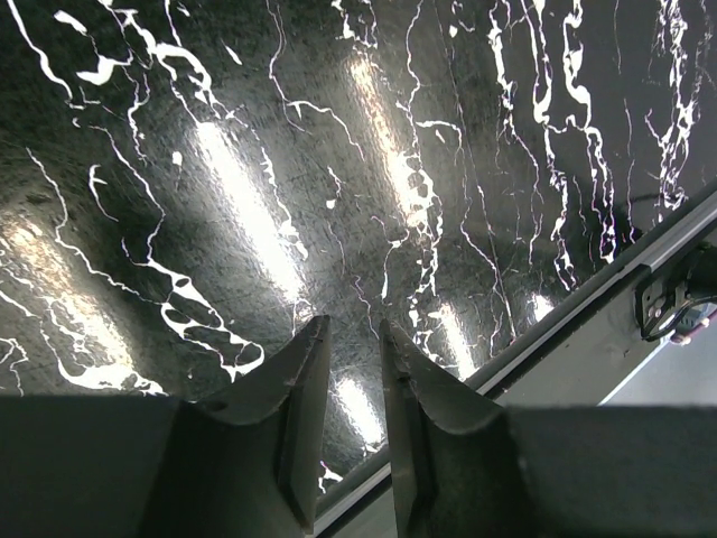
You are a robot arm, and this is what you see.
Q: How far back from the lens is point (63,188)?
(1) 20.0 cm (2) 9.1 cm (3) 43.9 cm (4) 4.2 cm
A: (1) 20.0 cm
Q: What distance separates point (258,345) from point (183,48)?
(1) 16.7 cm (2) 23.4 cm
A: (1) 16.7 cm
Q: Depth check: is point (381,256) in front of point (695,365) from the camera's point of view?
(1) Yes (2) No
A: (1) Yes
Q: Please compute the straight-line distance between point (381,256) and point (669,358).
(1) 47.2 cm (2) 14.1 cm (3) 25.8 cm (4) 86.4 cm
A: (1) 47.2 cm
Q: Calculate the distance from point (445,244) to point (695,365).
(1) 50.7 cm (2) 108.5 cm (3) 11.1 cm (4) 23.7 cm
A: (1) 50.7 cm
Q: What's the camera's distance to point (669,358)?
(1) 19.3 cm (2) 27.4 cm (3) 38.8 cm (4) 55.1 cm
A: (4) 55.1 cm
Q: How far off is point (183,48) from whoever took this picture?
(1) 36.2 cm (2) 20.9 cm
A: (2) 20.9 cm
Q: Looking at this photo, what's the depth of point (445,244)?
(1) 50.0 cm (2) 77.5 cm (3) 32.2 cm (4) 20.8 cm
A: (3) 32.2 cm
